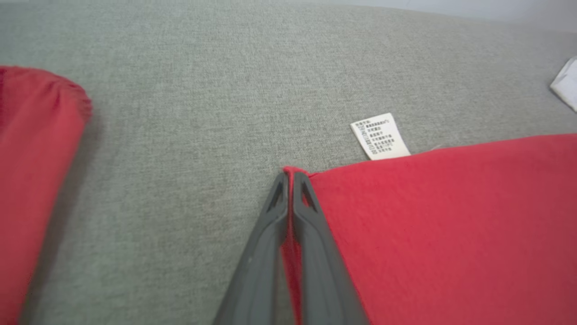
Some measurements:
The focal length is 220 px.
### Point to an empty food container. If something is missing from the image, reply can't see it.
can't see it

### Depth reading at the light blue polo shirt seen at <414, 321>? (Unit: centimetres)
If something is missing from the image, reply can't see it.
can't see it

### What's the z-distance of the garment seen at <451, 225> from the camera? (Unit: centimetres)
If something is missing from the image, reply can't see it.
10 cm

